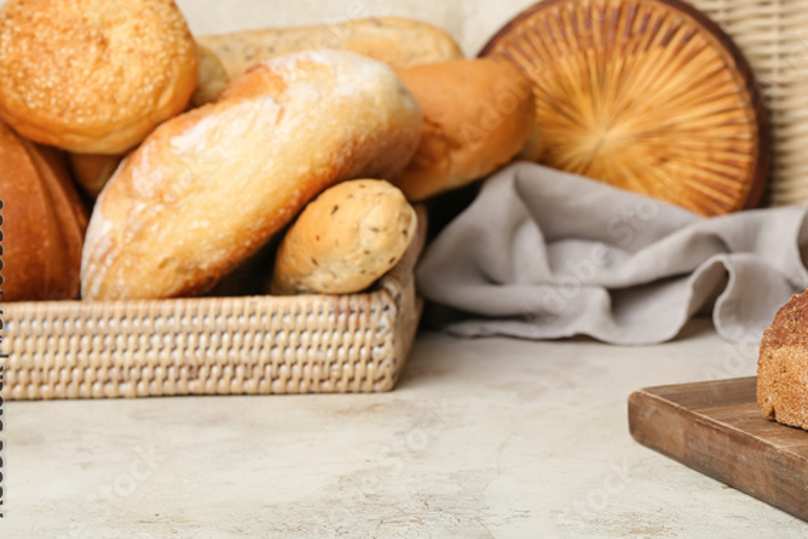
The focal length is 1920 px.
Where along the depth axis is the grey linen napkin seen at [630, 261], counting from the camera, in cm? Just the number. 115.3
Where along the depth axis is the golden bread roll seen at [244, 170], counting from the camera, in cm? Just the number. 98.4
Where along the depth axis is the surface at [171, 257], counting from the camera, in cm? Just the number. 98.6
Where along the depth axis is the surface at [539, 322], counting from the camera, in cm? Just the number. 114.8
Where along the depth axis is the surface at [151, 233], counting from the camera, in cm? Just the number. 98.4
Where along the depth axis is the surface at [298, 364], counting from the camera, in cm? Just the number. 99.5
